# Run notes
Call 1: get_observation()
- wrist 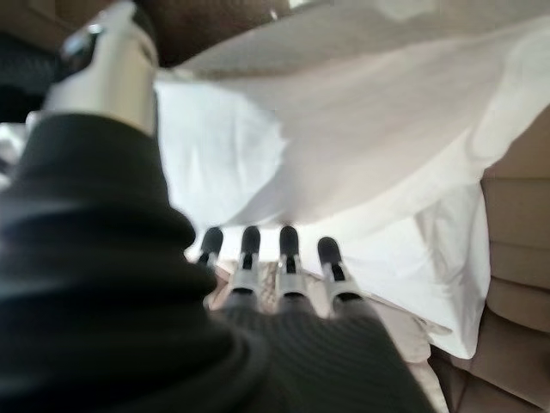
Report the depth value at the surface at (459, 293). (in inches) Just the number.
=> 21
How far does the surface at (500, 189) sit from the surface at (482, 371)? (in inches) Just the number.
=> 24
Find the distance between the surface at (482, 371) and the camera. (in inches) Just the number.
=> 27
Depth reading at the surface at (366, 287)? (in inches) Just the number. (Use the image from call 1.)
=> 28
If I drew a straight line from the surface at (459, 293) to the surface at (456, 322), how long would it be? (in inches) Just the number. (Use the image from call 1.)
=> 4
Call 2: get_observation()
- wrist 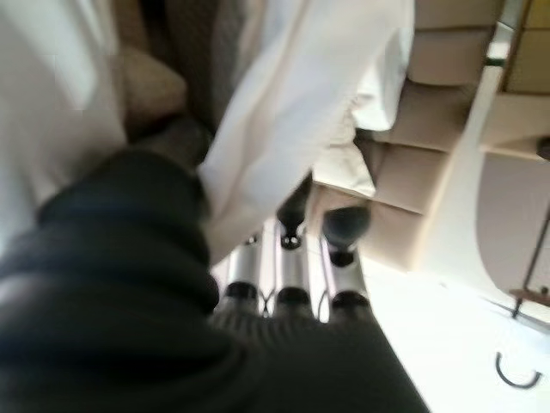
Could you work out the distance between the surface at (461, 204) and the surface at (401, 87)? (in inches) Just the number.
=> 16
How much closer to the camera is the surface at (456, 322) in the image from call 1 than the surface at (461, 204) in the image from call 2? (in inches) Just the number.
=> 8
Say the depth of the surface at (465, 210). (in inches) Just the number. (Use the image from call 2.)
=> 31
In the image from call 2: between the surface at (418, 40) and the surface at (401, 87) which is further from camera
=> surface at (401, 87)
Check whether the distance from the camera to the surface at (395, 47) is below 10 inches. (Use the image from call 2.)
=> no
